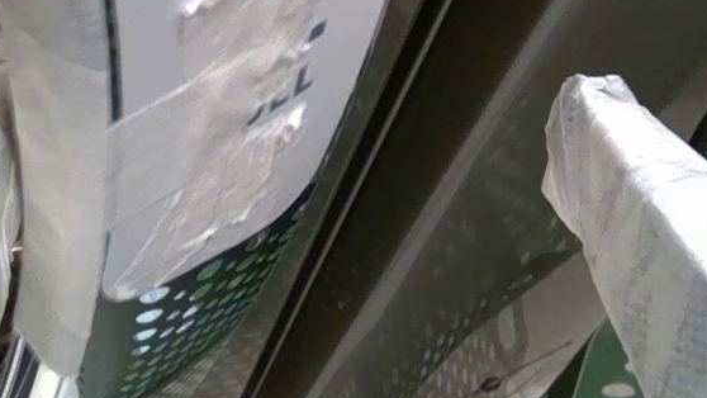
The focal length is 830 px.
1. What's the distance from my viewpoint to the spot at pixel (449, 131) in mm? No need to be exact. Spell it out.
Two hundred eighty-five millimetres.
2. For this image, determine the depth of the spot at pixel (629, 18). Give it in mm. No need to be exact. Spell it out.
Two hundred sixty-two millimetres.
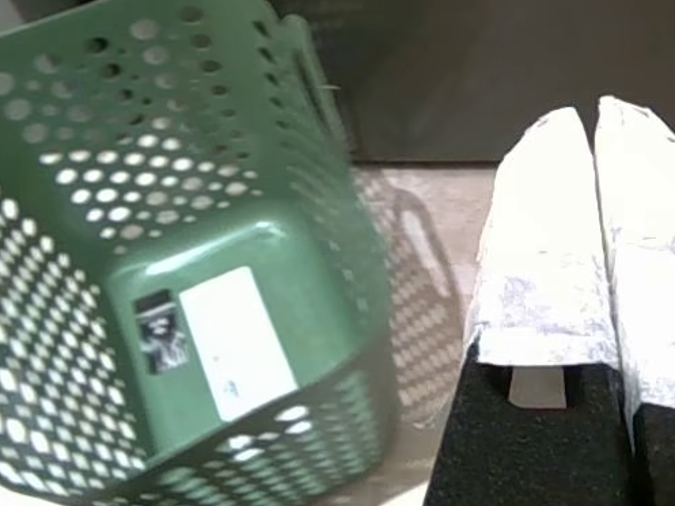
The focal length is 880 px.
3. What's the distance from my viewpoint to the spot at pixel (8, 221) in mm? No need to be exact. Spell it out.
Seven hundred eighty-six millimetres.
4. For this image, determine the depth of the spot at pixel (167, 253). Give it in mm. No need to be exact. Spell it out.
Nine hundred forty-five millimetres.
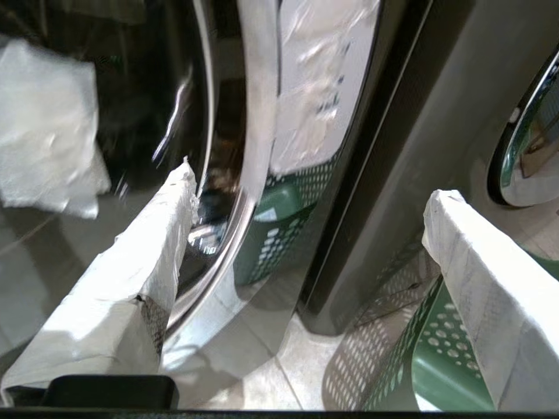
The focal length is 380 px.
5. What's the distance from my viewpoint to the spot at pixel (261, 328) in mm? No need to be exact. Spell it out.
Four hundred eighty-six millimetres.
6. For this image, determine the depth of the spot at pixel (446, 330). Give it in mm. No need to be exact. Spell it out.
Five hundred eighty-five millimetres.
